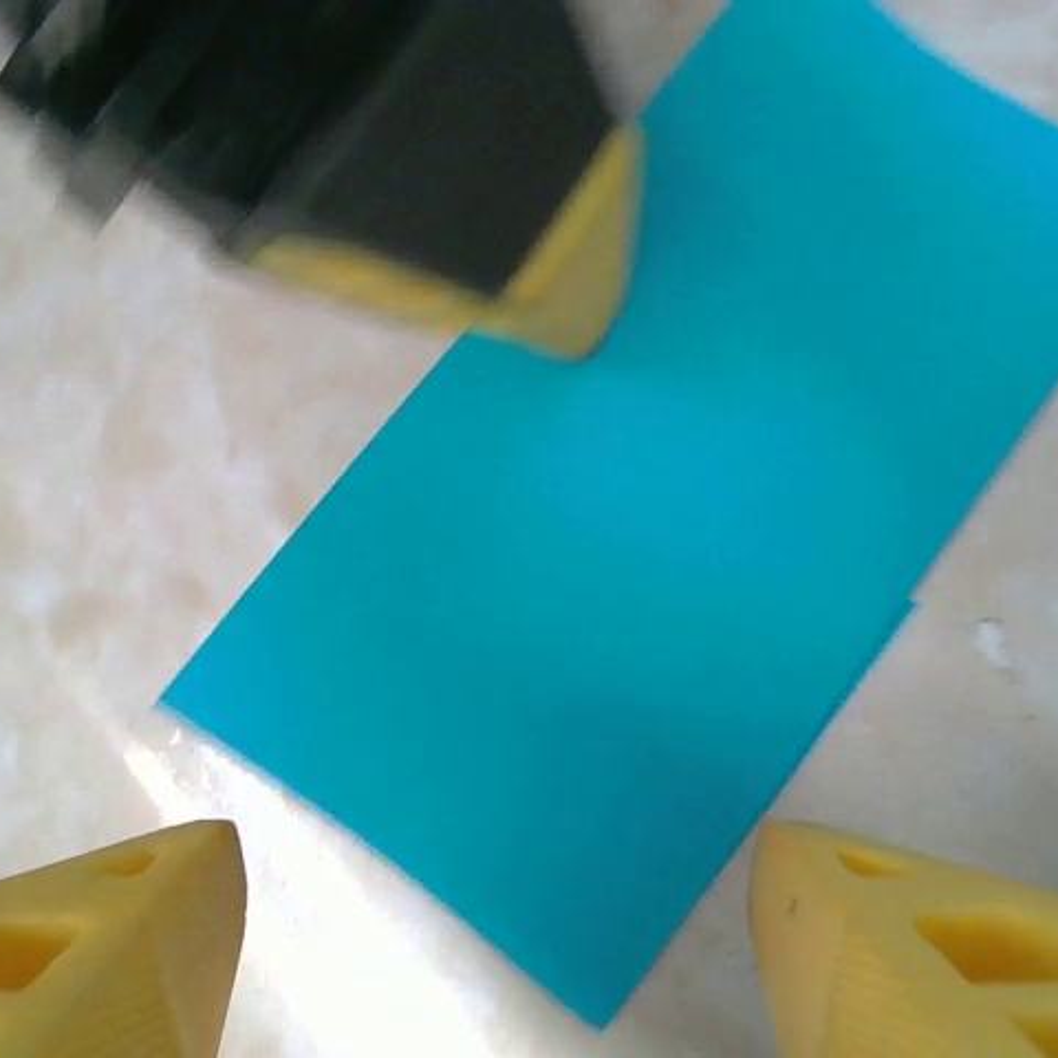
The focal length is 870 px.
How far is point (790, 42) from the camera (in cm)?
19.1
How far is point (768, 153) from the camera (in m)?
0.185
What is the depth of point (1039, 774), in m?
0.149
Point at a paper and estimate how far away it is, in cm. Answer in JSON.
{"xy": [554, 640], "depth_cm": 16.6}
